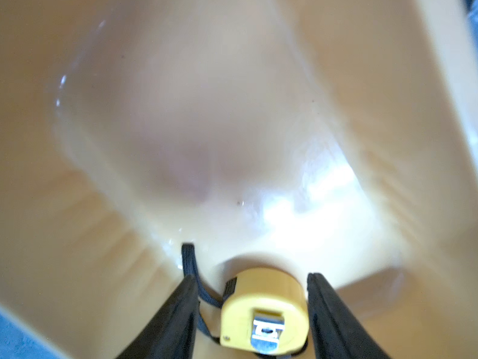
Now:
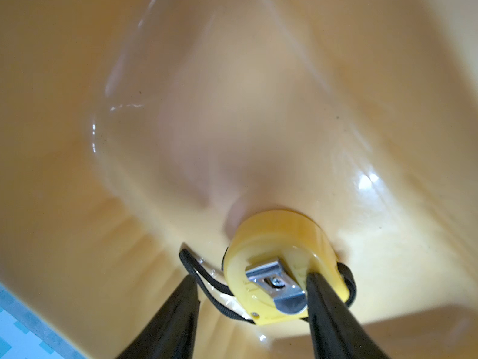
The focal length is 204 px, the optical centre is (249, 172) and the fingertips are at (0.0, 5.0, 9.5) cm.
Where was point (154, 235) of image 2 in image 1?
[138, 231]
